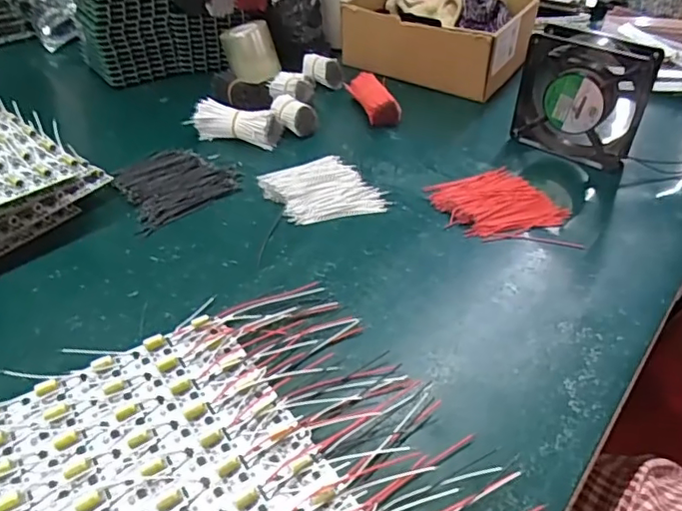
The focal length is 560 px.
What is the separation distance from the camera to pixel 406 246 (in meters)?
0.48

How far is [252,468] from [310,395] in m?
0.06

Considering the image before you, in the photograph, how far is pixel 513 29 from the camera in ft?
2.28

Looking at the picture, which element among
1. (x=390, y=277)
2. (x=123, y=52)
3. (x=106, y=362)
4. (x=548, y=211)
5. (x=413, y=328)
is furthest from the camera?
(x=123, y=52)

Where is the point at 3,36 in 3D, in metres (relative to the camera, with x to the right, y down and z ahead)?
(-0.464, -0.302, 0.772)

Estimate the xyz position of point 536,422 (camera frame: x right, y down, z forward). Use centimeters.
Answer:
(12.1, 10.4, 34.8)

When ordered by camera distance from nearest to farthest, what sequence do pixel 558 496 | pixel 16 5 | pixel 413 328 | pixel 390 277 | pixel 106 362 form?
pixel 558 496 → pixel 106 362 → pixel 413 328 → pixel 390 277 → pixel 16 5

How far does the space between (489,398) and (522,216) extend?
21.0 centimetres

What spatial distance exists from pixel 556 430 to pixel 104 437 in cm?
27.1

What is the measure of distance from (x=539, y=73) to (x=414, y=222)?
216mm

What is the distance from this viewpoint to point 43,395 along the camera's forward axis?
0.35 metres

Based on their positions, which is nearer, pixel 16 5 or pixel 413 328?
pixel 413 328

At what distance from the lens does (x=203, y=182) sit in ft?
1.77

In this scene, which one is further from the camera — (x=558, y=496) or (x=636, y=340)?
(x=636, y=340)

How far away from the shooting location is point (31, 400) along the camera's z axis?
345 mm

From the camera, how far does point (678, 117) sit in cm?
67.1

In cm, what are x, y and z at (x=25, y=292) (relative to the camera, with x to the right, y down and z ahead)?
(-23.8, 2.8, 42.3)

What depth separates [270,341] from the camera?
1.290 feet

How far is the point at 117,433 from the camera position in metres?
0.33

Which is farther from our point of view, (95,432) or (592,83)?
(592,83)

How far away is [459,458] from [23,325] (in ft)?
1.02

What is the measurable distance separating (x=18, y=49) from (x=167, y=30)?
26.7cm

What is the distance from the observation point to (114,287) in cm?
43.2
